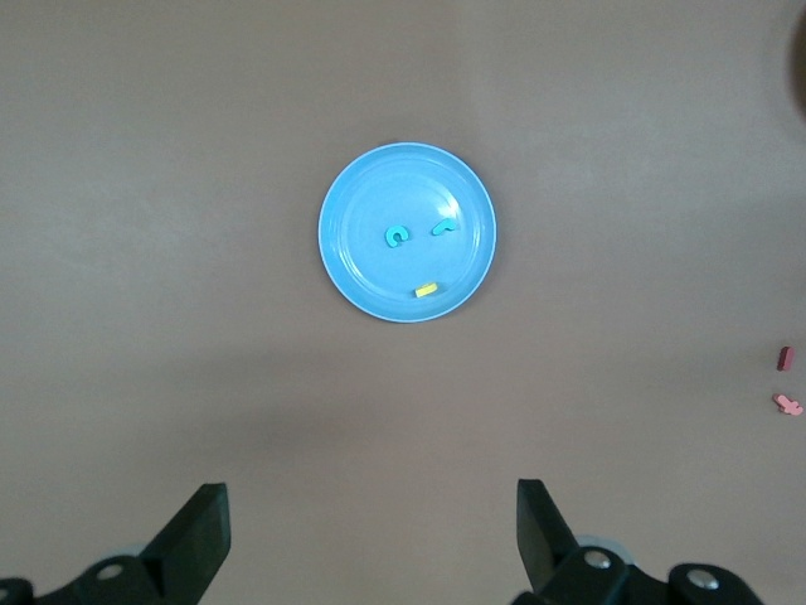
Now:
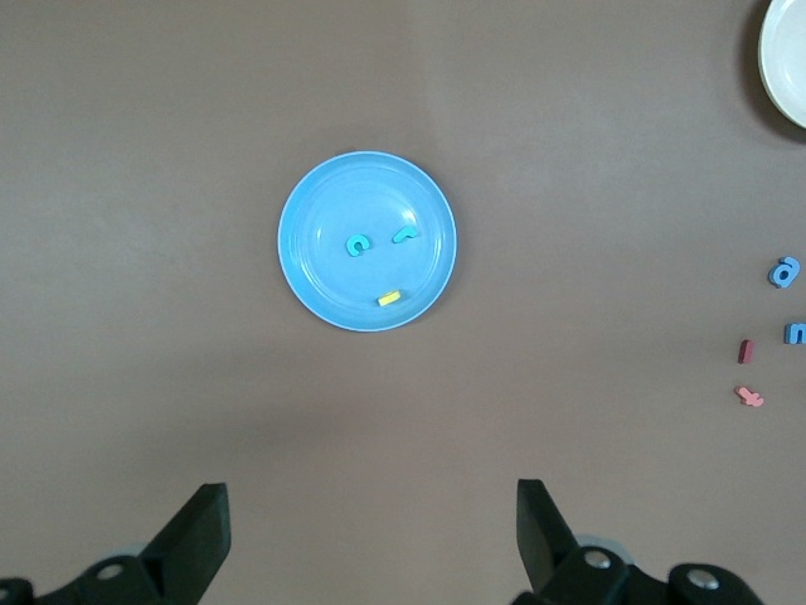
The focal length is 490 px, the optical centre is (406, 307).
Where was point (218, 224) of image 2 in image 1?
[259, 211]
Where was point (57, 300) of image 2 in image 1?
[99, 280]
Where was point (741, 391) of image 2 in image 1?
[779, 399]
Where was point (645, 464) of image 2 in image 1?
[677, 469]
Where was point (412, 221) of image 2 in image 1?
[452, 214]
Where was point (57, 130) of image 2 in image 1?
[108, 114]
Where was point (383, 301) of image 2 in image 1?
[420, 293]
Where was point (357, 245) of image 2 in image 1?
[396, 235]
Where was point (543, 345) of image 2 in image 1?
[578, 344]
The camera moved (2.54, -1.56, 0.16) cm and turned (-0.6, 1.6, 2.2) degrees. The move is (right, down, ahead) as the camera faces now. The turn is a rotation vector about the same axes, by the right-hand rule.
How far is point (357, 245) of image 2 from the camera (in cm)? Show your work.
Same point in image 1: (396, 235)
Lens distortion: small
Without the rotation = (396, 235) rotated by (0.6, -1.6, -2.2) degrees = (379, 230)
Disparity in x = 379 - 357 = 22 px
Pixels from centre = 379 - 406 = -27 px
Depth = (focal length · move right - pixels from centre · move ahead) / disparity = (490 · 2.54 - (-27) · 0.16) / 22 = (1244.6 - (-4.32)) / 22 = 1248.92 / 22 = 56.8 cm
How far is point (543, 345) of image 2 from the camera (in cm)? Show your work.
Same point in image 1: (578, 344)
Lens distortion: small
Without the rotation = (578, 344) rotated by (0.6, -1.6, -2.2) degrees = (564, 332)
Disparity in x = 564 - 543 = 21 px
Pixels from centre = 564 - 406 = 158 px
Depth = (focal length · move right - pixels from centre · move ahead) / disparity = (490 · 2.54 - 158 · 0.16) / 21 = (1244.6 - 25.28) / 21 = 1219.32 / 21 = 58.1 cm
